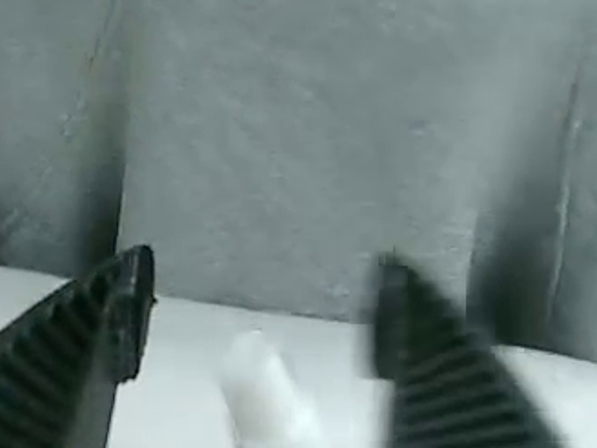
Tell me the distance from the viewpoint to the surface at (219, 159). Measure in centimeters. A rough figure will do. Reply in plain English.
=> The surface at (219, 159) lies at roughly 40 centimeters from the camera.
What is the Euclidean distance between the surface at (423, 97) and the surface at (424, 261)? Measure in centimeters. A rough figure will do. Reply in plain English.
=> The Euclidean distance from the surface at (423, 97) to the surface at (424, 261) measures 9 centimeters.
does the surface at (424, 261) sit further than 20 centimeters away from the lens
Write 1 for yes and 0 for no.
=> 1
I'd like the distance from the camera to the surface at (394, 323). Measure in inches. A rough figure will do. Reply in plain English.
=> Seen from the camera, the surface at (394, 323) lies at a depth of 5 inches.
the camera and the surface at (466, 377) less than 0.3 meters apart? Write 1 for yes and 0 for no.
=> 1
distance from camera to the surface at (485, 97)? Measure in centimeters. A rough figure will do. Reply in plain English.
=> The z-distance from the camera to the surface at (485, 97) is 38 centimeters.
